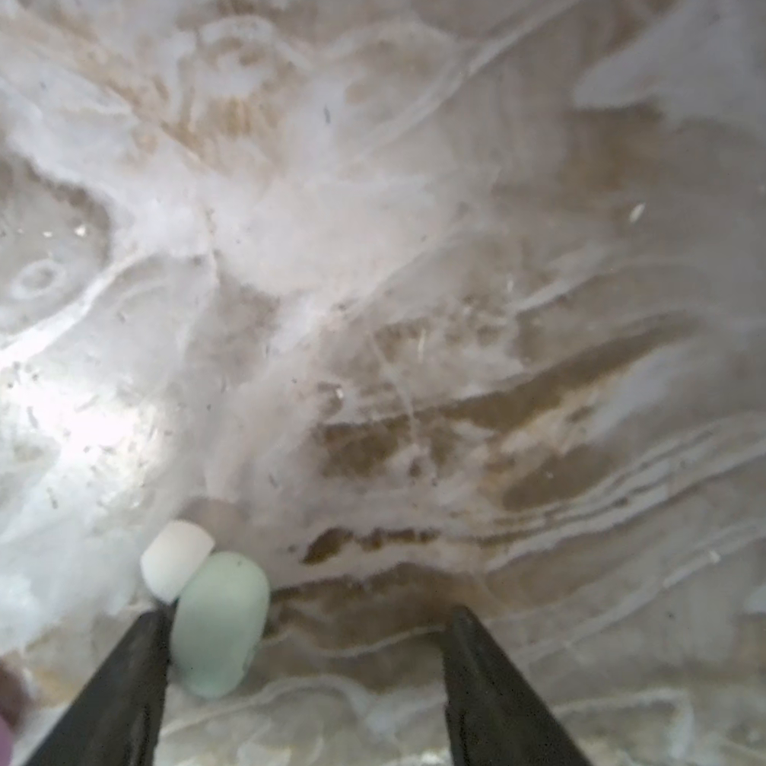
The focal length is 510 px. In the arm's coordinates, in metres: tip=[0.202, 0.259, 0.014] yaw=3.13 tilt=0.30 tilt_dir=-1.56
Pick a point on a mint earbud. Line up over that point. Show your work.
Mint earbud: at (220, 624)
Going straight down, the gripper lands at: (311, 630)
Offset right in the image ≈ -0.016 m
Offset up in the image ≈ 0.007 m
Image right, in the arm's axes = (cos(yaw), sin(yaw)) = (cos(3.13), sin(3.13)) = (-1.000, 0.012)
Image up, in the arm's axes = (-sin(yaw), cos(yaw)) = (-0.012, -1.000)
Move = offset right * image right + offset up * image up = -0.016 * (-1.000, 0.012) + 0.007 * (-0.012, -1.000) = (0.016, -0.007) m
Target = tip + move = (0.202, 0.259) + (0.016, -0.007) = (0.218, 0.252) m
Length of the move = sqrt(0.016^2 + (-0.007)^2) = 0.017 m
Lined up to begin with (within 0.02 m)? 0.017 < 0.02, so yes
